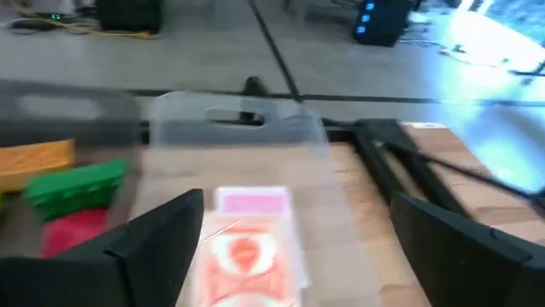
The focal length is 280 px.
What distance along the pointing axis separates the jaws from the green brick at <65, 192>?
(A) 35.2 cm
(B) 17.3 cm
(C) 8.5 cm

C

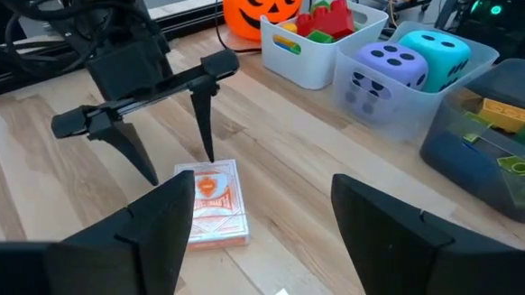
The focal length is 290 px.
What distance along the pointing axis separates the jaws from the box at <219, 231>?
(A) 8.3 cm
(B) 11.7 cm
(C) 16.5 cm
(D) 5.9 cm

B

